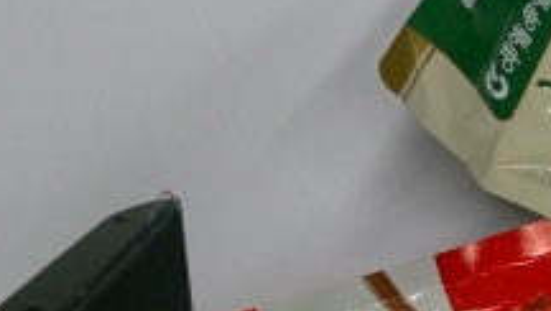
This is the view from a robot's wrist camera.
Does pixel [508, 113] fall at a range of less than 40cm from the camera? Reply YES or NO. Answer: YES
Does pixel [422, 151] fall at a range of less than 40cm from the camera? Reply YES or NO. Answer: YES
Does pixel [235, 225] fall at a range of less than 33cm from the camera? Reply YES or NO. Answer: YES
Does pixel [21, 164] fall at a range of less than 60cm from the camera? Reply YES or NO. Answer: YES
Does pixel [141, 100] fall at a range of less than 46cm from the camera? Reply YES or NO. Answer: YES
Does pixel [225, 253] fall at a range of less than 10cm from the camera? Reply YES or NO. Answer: NO
